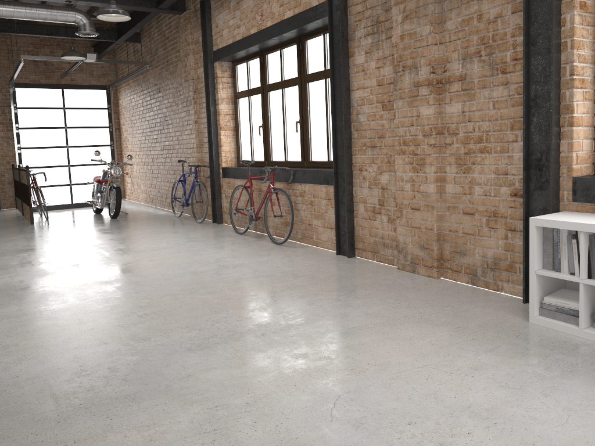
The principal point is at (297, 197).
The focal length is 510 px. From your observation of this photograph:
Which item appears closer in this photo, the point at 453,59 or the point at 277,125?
the point at 453,59

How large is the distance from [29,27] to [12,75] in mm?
1493

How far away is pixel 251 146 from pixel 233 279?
11.3 feet

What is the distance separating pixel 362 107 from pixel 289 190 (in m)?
1.75

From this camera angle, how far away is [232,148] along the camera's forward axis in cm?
823

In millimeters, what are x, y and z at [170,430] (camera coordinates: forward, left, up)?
(2213, 546, -1003)

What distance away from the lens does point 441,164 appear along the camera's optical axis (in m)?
4.37

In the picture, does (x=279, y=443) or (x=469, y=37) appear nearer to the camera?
(x=279, y=443)

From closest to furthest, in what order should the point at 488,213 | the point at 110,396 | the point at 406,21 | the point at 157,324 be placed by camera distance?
the point at 110,396 < the point at 157,324 < the point at 488,213 < the point at 406,21

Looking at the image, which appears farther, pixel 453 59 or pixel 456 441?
pixel 453 59

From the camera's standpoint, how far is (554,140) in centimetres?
343

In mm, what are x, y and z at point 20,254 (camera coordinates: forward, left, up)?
(6434, 3469, -715)

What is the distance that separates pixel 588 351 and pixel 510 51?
6.89 feet

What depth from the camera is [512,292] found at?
3884 mm

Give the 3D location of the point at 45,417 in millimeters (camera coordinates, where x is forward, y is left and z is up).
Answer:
(2366, 1158, -1013)

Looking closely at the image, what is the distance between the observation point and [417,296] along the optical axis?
3981 millimetres

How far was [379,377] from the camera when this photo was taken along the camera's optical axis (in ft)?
8.64

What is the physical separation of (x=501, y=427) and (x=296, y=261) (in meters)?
3.36

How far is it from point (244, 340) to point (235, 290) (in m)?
1.18

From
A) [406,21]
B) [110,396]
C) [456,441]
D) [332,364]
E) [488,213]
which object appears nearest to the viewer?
[456,441]

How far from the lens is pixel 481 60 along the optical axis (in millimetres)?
3932

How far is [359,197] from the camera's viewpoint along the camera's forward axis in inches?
209

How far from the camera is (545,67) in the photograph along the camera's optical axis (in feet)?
11.3
